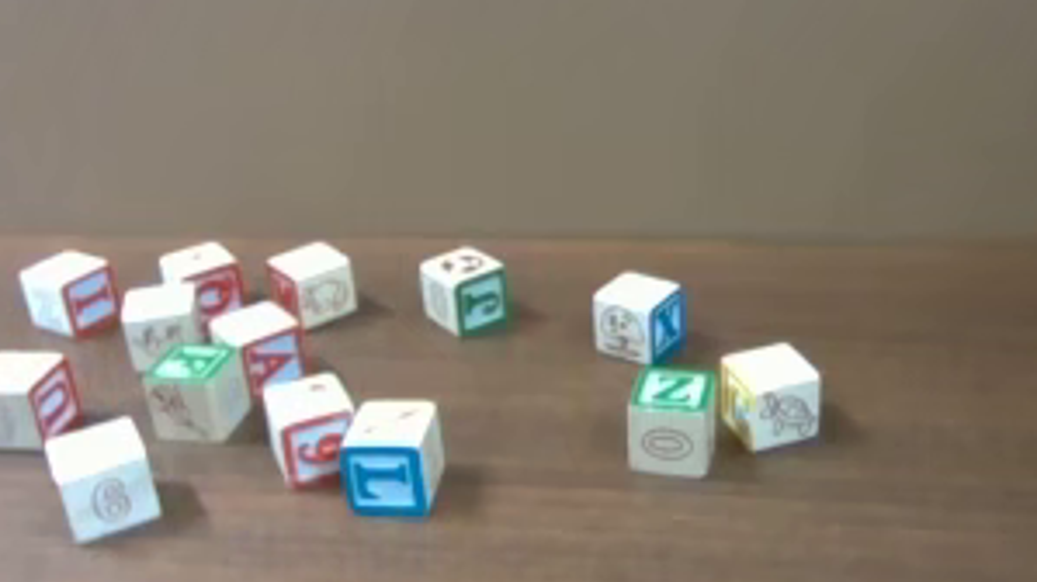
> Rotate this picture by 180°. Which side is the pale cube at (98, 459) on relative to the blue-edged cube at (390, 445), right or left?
Right
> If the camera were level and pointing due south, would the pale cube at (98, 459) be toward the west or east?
East
